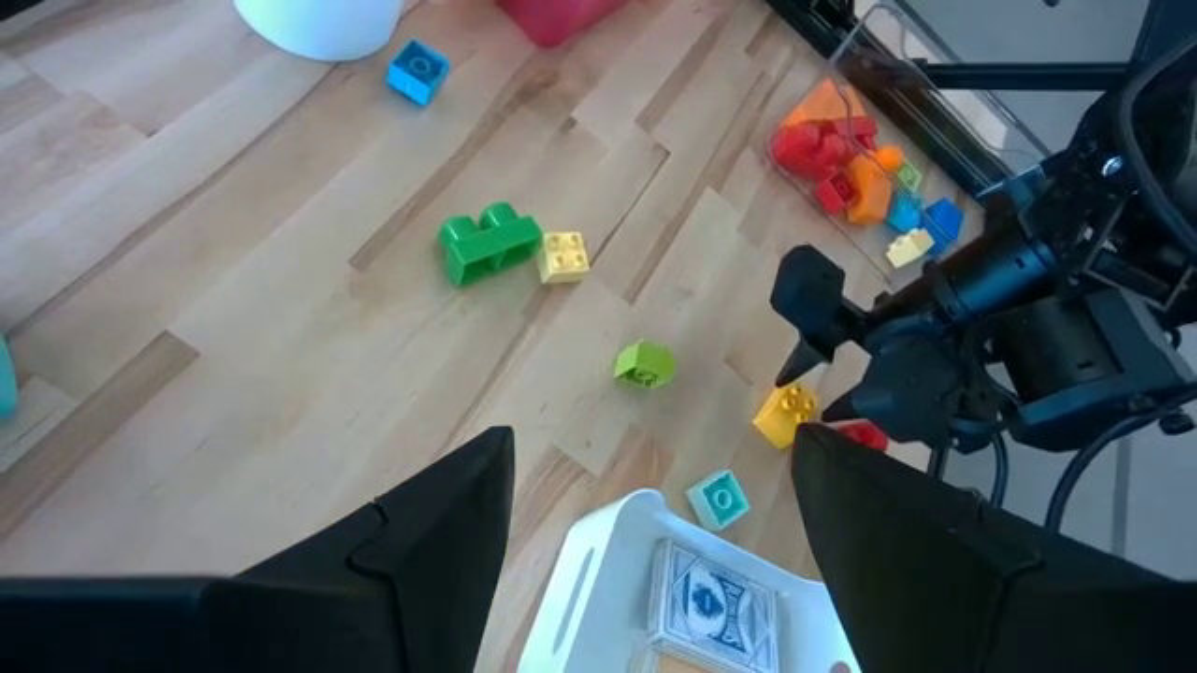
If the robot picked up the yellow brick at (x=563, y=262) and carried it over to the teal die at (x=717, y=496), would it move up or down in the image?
Down.
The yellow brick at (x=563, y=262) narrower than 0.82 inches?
No.
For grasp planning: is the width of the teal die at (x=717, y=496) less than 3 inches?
Yes.
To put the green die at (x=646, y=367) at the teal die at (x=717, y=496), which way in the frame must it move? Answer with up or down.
Down.
